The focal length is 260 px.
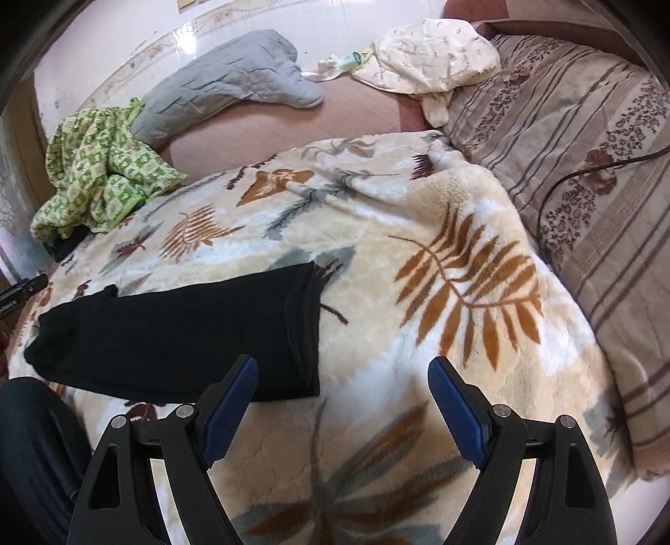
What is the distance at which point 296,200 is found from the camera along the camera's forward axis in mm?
347

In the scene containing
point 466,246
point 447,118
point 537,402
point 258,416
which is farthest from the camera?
point 447,118

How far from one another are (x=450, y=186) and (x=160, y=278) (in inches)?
13.91

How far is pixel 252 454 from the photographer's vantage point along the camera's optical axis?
129 millimetres

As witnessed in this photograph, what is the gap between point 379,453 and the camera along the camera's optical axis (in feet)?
0.393

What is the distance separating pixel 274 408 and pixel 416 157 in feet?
1.391

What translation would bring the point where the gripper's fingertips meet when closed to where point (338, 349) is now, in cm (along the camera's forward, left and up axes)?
(4.4, 0.3, -0.5)

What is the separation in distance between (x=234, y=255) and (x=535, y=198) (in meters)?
0.355

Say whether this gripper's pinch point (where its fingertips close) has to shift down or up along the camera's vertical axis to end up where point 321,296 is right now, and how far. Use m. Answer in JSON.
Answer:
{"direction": "up", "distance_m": 0.030}

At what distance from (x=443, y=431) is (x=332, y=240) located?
0.205 meters

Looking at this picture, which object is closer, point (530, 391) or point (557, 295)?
point (530, 391)

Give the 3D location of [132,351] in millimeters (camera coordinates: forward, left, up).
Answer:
(181, 199, -60)

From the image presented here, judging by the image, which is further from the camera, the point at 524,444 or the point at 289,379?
the point at 289,379

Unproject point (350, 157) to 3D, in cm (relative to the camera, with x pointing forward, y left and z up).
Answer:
(40.9, -1.6, 22.7)

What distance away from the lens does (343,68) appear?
1.506 ft

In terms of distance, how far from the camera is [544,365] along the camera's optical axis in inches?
4.69

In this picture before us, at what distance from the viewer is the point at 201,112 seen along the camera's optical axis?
46.2 centimetres

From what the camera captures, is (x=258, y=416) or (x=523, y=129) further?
(x=523, y=129)

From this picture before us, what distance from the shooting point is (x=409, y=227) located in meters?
0.255

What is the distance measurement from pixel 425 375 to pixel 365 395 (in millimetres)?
38

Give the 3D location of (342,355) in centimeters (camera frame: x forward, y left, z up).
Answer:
(16.9, -0.1, -4.5)

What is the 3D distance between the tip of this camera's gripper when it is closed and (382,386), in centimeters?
3.8

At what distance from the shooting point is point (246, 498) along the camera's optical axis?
4.31 inches

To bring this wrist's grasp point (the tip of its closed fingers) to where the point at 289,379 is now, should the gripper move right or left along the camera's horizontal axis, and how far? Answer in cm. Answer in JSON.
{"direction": "left", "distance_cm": 3.2}

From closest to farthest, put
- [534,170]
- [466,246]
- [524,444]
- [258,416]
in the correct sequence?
[524,444], [258,416], [466,246], [534,170]

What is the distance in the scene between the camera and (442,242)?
0.224 metres

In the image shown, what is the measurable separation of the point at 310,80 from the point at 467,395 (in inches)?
26.84
